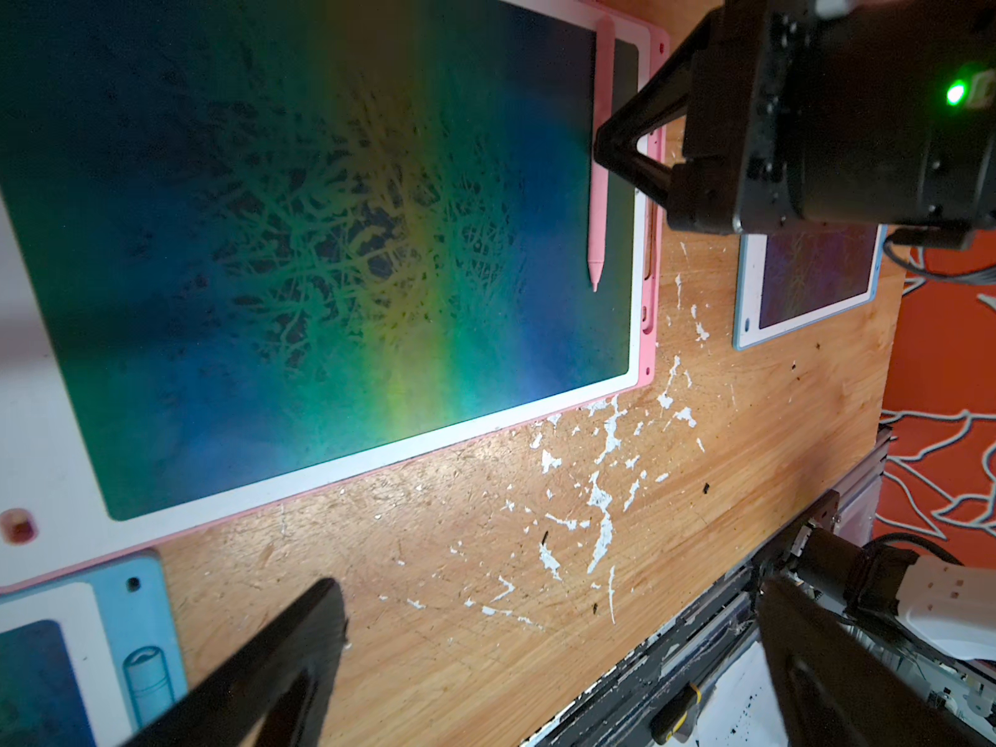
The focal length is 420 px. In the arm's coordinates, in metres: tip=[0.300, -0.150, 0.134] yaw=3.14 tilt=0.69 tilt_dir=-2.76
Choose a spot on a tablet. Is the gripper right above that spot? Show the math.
Tablet: at (269, 289)
Spot straight below the gripper: (394, 439)
Gap right in the picture: about -0.037 m
Gap up in the picture: about 0.062 m
Picture right, in the arm's axes = (cos(yaw), sin(yaw)) = (cos(3.14), sin(3.14)) = (-1.000, 0.002)
Picture up, in the arm's axes = (-sin(yaw), cos(yaw)) = (-0.002, -1.000)
Move = gap right * picture right + gap up * picture up = -0.037 * (-1.000, 0.002) + 0.062 * (-0.002, -1.000) = (0.037, -0.062) m
Goal = tip + move = (0.300, -0.150) + (0.037, -0.062) = (0.337, -0.212) m
Distance to move = sqrt(0.037^2 + (-0.062)^2) = 0.072 m
Lined up (within 0.02 m)? 0.072 >= 0.02, so no
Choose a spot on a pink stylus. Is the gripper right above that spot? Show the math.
Pink stylus: at (606, 29)
Spot straight below the gripper: (394, 439)
Gap right in the picture: about 0.115 m
Gap up in the picture: about 0.173 m
Picture right, in the arm's axes = (cos(yaw), sin(yaw)) = (cos(3.14), sin(3.14)) = (-1.000, 0.002)
Picture up, in the arm's axes = (-sin(yaw), cos(yaw)) = (-0.002, -1.000)
Move = gap right * picture right + gap up * picture up = 0.115 * (-1.000, 0.002) + 0.173 * (-0.002, -1.000) = (-0.115, -0.173) m
Goal = tip + move = (0.300, -0.150) + (-0.115, -0.173) = (0.185, -0.323) m
Distance to move = sqrt((-0.115)^2 + (-0.173)^2) = 0.208 m
Lined up (within 0.02 m)? 0.208 >= 0.02, so no
